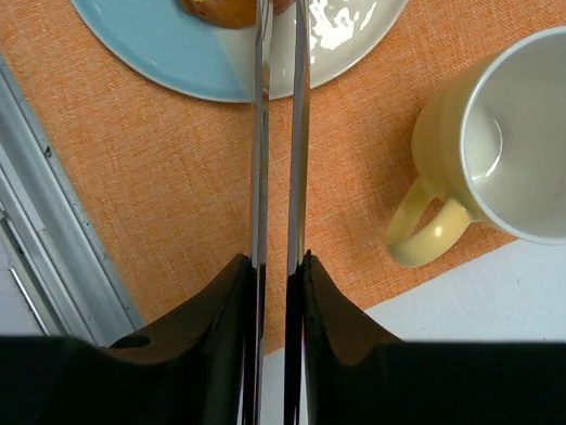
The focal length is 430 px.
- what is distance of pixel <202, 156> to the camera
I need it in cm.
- That's 25.5 centimetres.
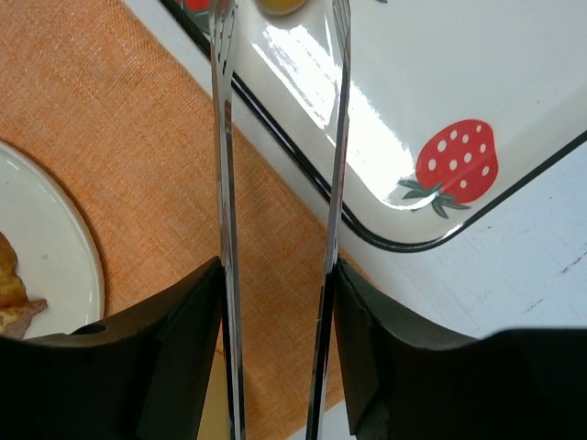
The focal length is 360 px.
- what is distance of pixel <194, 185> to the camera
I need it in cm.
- That's 21.7 centimetres.
